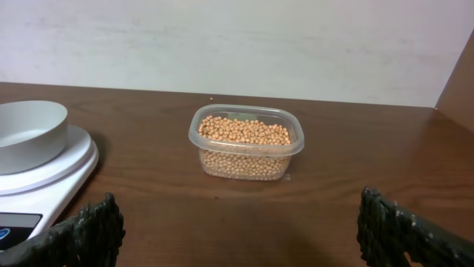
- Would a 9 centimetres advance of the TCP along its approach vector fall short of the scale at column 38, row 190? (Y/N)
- Y
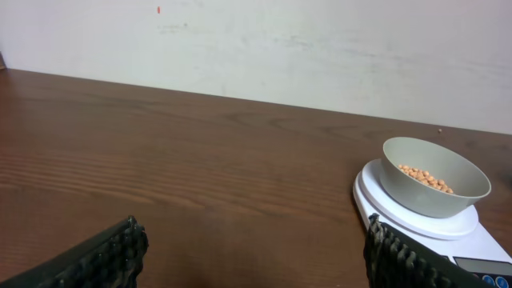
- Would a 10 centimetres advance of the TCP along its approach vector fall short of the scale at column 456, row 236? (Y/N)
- Y
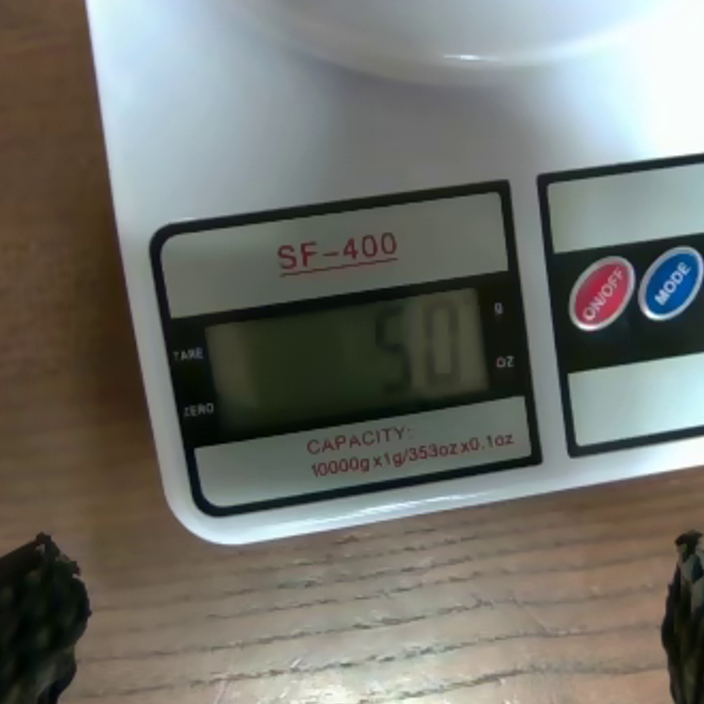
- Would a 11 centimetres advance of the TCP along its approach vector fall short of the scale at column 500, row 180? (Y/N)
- N
